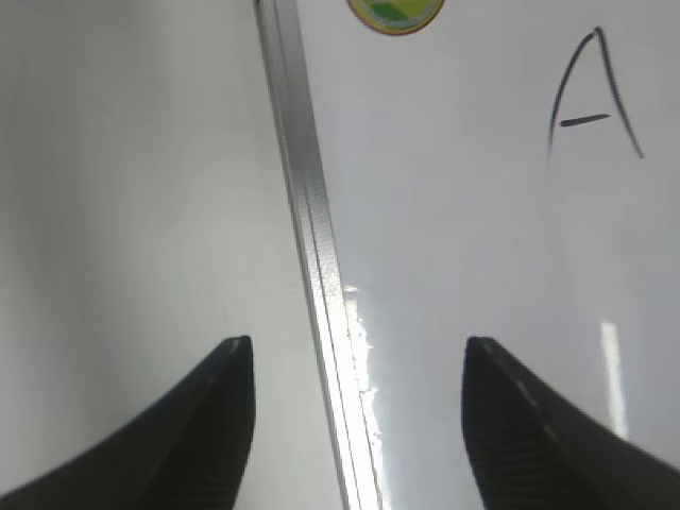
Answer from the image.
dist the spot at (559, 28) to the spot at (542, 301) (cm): 15.5
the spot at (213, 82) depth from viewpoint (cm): 26.3
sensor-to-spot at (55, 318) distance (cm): 26.6
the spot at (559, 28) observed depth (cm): 29.1
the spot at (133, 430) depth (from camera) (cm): 8.1
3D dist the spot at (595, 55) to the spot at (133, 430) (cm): 30.9
